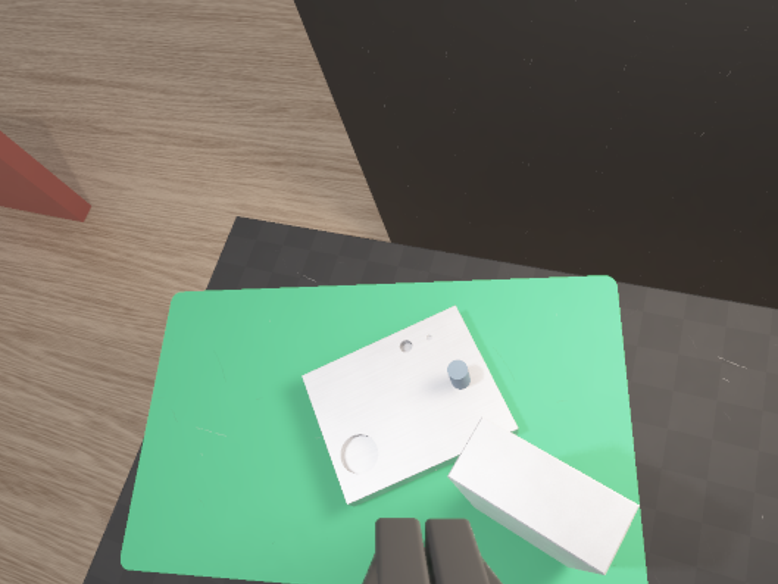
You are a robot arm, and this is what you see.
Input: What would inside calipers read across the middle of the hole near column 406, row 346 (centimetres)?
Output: 1.4 centimeters
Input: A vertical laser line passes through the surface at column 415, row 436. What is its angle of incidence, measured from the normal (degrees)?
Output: 0 degrees
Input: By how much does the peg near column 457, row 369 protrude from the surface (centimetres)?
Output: 3.9 centimeters
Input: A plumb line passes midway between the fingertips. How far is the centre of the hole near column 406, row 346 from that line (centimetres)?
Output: 22.0 centimeters
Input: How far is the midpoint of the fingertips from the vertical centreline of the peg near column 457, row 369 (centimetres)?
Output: 16.6 centimeters
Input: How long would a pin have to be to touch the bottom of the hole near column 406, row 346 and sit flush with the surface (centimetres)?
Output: 1.2 centimeters
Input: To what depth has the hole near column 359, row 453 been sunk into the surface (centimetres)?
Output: 1.1 centimeters
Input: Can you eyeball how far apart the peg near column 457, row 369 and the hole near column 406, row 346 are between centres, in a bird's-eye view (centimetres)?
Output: 7.0 centimeters
